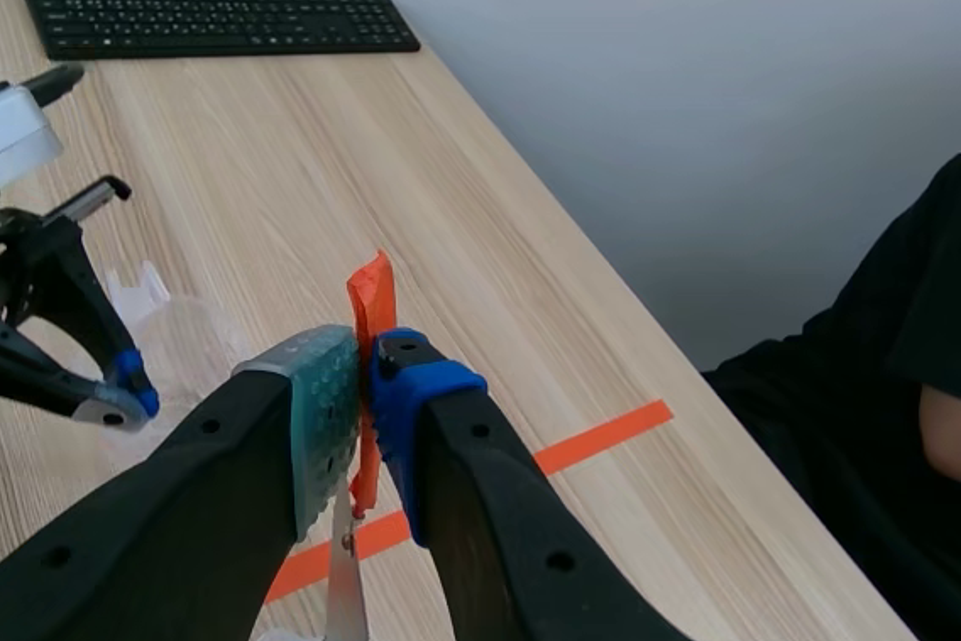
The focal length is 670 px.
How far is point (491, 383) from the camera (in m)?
0.533
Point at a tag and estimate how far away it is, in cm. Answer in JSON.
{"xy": [373, 300], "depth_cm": 12.3}
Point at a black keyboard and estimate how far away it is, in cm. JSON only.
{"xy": [219, 12], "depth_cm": 70.4}
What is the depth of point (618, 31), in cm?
82.8
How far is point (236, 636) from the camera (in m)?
0.090
